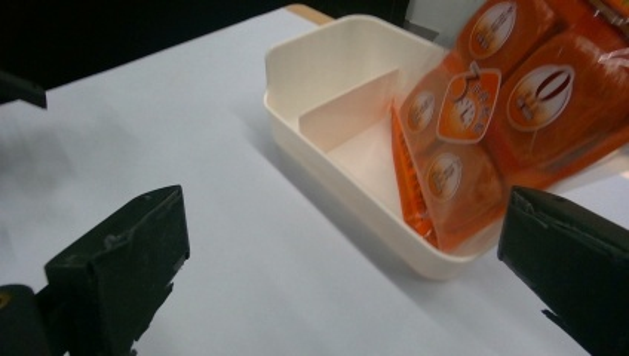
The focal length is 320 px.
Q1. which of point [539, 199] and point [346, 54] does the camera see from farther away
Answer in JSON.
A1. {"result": "point [346, 54]"}

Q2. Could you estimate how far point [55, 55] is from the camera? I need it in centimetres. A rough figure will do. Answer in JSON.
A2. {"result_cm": 90}

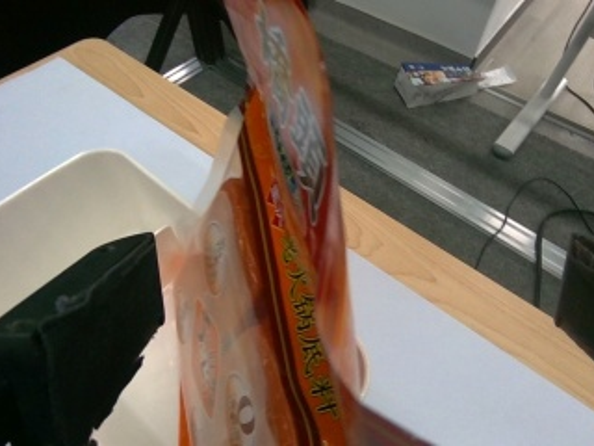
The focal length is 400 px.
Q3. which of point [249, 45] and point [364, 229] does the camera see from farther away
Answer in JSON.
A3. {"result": "point [364, 229]"}

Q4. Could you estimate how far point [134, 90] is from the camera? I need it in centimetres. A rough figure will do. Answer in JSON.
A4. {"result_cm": 48}

